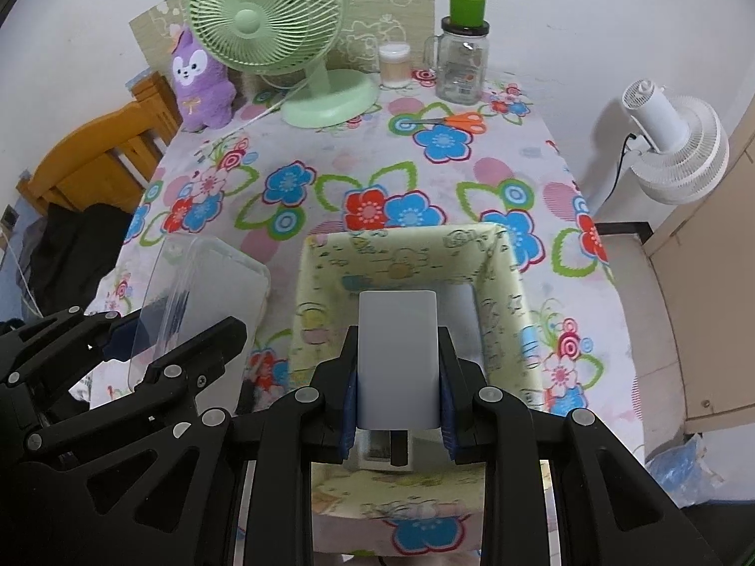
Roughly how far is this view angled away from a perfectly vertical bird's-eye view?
~25 degrees
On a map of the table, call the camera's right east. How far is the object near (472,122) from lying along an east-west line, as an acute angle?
~4 degrees
